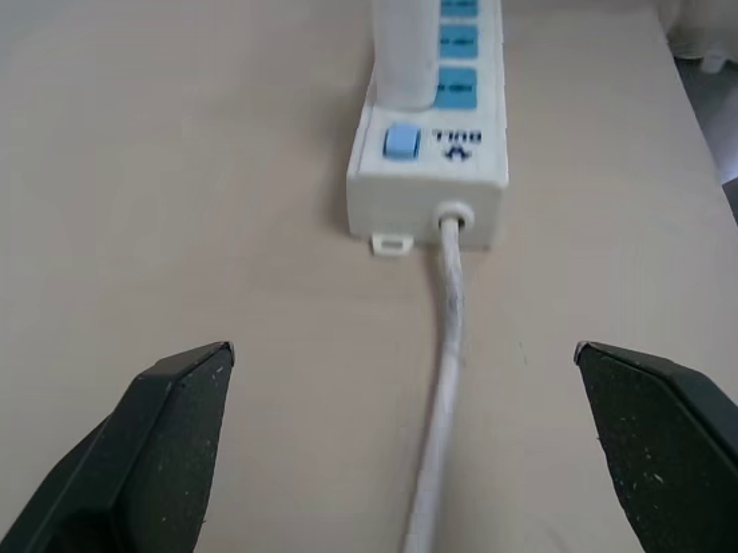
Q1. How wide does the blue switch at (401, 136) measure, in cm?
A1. 1.2

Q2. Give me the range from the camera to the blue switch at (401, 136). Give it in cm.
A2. 19.1

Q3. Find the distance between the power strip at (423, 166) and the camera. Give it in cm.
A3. 18.6

